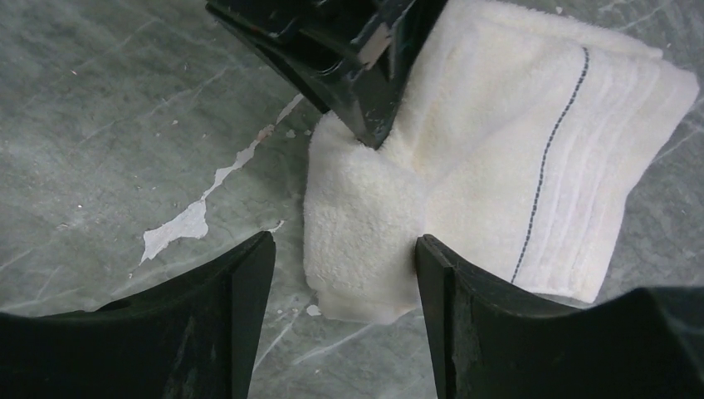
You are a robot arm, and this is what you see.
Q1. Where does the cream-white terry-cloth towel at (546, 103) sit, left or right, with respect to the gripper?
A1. right

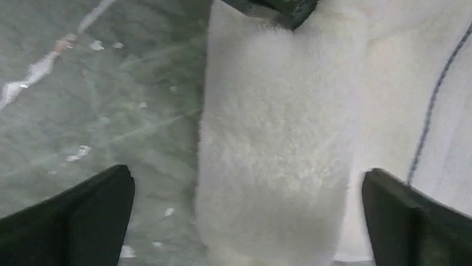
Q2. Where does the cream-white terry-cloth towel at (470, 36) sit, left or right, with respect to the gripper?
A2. right

